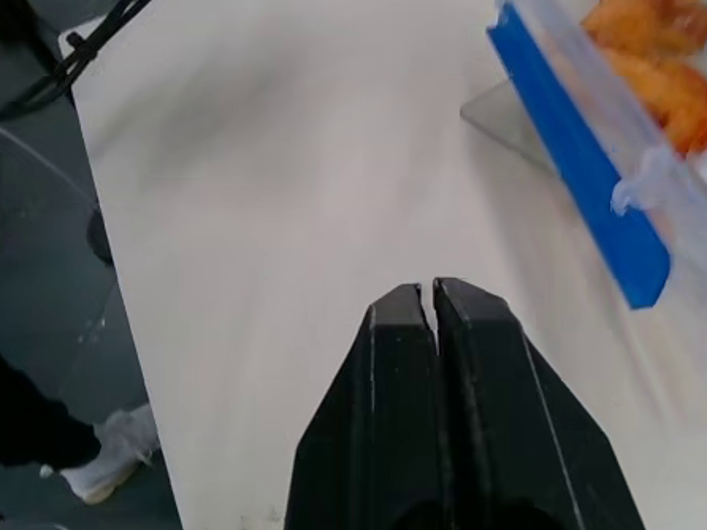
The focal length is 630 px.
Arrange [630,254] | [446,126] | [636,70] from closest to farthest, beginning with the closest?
[630,254], [636,70], [446,126]

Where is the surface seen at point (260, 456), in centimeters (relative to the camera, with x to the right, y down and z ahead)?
(-3.4, 7.1, 23.8)

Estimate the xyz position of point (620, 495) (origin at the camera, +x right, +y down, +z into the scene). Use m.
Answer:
(0.026, 0.022, 0.059)

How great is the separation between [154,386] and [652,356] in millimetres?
202

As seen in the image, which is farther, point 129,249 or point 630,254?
point 129,249

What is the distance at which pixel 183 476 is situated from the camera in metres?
0.24

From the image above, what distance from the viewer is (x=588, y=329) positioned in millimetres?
224

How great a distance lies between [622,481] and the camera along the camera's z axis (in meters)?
0.06

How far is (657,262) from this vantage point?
154 mm

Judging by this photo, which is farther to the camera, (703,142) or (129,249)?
(129,249)

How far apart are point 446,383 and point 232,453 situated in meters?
0.19

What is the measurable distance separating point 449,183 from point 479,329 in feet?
0.75

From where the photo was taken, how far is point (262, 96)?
410mm

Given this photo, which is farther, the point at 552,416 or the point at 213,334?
the point at 213,334

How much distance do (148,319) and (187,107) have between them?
0.599 feet

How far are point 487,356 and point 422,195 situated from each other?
231 millimetres

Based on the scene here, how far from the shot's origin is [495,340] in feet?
0.24

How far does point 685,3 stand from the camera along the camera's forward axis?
0.25 m

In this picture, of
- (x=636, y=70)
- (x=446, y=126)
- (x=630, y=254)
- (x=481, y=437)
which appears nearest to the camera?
(x=481, y=437)

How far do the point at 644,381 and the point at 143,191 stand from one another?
29.9 centimetres

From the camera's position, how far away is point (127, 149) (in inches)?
16.51

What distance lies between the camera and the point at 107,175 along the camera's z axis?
0.41 m

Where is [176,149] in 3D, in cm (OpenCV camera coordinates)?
(-11.1, -7.3, 40.2)
